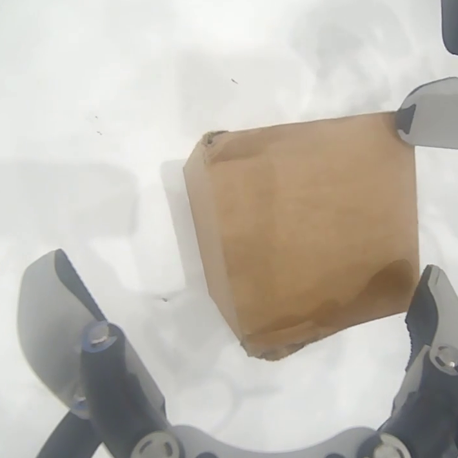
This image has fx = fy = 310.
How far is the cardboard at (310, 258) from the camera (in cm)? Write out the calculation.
Physical size ≈ 7.5 cm
Edge pixels: (294, 123), (320, 339)
Size in pixels = √((320 − 294)² + (339 − 123)²) = 218 px
Depth = focal length × physical size ÷ size in pixels = 310 × 7.5 ÷ 218 = 10.7 cm
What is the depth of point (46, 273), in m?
0.084
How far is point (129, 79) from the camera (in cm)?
15.5
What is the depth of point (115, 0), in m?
0.147
